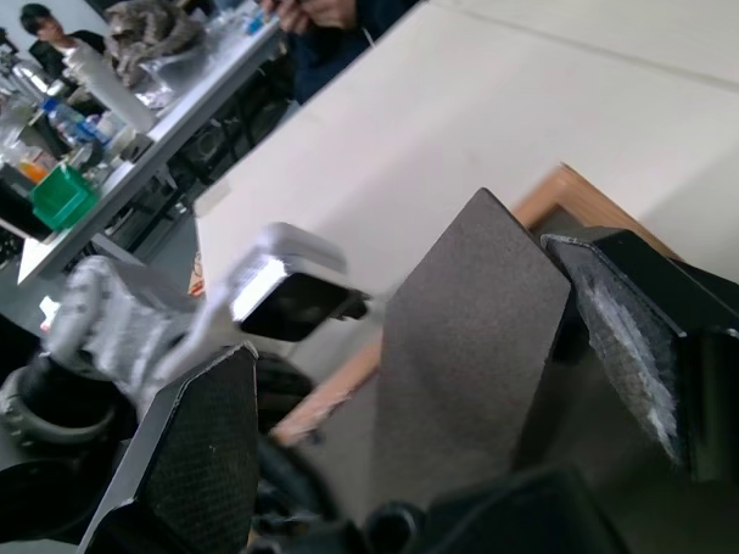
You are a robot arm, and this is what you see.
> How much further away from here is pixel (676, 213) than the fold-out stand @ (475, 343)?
It's 5.2 inches deeper.
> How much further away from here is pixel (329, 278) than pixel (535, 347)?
It's 4.1 inches deeper.
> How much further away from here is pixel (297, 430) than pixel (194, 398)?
It's 3.5 inches deeper.
